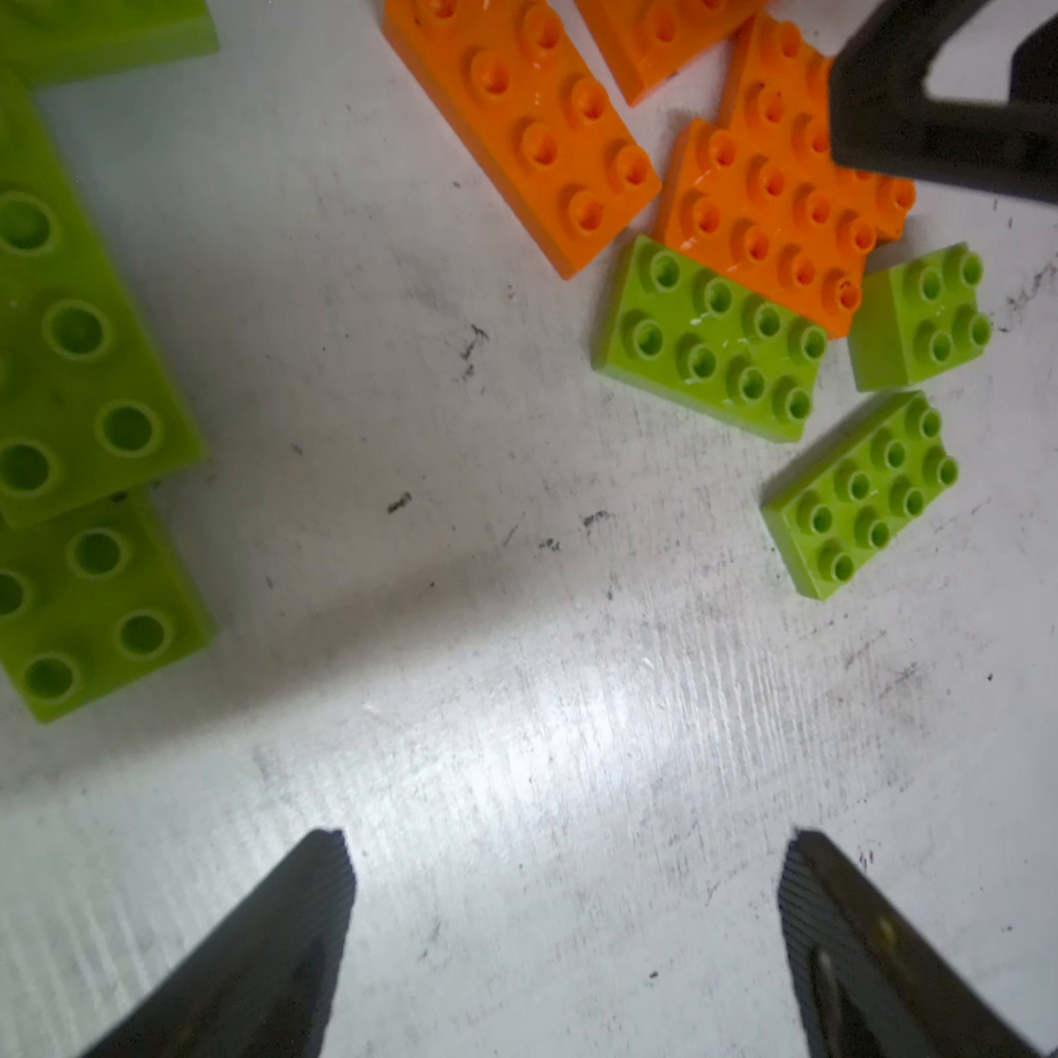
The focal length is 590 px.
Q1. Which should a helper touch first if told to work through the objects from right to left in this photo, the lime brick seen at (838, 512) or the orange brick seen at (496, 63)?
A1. The lime brick

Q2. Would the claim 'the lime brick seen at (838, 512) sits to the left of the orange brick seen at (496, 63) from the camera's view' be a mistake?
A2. Yes

